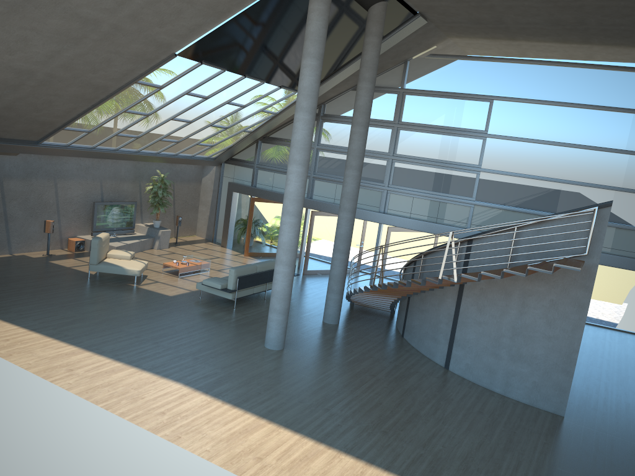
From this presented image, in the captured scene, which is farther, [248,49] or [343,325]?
[343,325]

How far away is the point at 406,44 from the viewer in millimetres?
13978

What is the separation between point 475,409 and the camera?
895cm

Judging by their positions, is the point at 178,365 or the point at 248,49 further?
the point at 248,49

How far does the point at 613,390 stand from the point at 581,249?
144 inches

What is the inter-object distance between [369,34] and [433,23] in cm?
268

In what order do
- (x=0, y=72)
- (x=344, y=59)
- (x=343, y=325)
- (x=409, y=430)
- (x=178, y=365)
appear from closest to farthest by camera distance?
(x=409, y=430)
(x=178, y=365)
(x=0, y=72)
(x=343, y=325)
(x=344, y=59)

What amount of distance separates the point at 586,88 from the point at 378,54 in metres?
5.63

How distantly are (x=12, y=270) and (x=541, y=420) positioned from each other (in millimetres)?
11741

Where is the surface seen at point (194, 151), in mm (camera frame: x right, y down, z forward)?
(-3890, -2734, 17377)

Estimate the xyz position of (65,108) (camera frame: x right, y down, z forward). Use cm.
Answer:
(-542, -279, 1183)

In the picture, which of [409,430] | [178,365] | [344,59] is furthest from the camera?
[344,59]

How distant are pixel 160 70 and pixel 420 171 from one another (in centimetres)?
738

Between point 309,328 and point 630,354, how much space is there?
7921 mm

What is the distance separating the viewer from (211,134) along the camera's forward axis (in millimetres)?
16281

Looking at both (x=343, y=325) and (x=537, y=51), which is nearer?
(x=343, y=325)

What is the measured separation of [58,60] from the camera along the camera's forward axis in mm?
9885

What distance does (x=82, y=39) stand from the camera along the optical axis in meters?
9.45

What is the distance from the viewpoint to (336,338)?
1144 cm

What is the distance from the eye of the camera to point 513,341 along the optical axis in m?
9.52

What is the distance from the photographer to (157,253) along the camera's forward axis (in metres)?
16.8

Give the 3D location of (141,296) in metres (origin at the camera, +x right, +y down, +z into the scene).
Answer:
(-3.97, 1.32, 12.36)

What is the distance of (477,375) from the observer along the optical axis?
1001 centimetres
